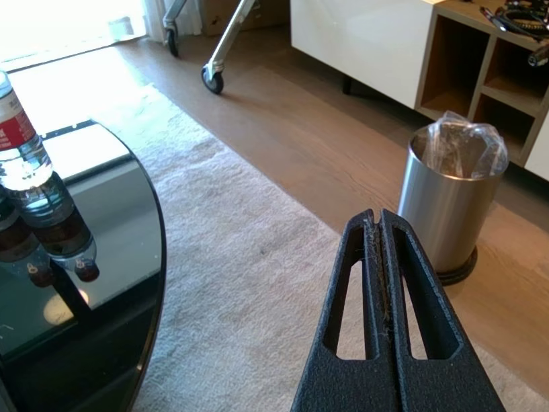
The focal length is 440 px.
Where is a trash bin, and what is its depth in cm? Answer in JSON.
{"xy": [456, 148], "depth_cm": 95.2}
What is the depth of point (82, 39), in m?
1.850
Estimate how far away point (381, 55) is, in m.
1.346
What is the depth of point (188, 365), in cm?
86.7
